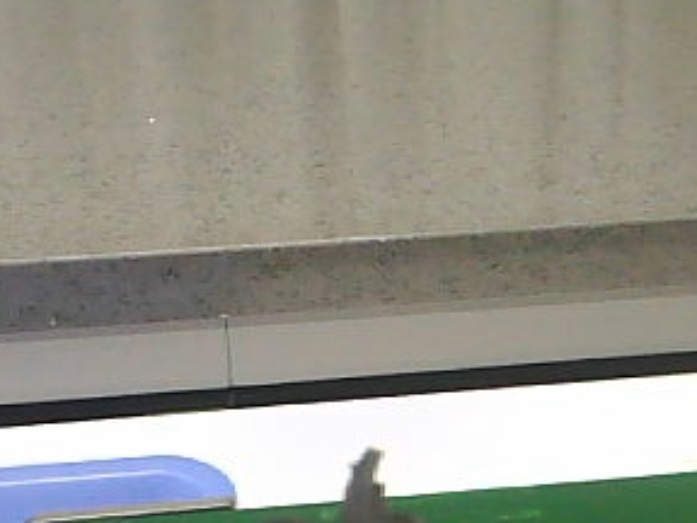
Tell me how far into the scene the spot at (289,325) sits, measured from the camera. Tell me briefly. Its depth is about 0.614 metres.
Tell me how far into the scene the spot at (415,412) sits, measured from the camera. Tell me briefly. Its depth is about 0.618 metres.
Tell me how far into the scene the spot at (492,504) sits, measured from the camera. Tell me briefly. Its depth is about 0.440 metres.
Tell me how far into the scene the spot at (163,168) sits, measured from the camera. Tell me briefly. Its depth is about 0.681 metres.
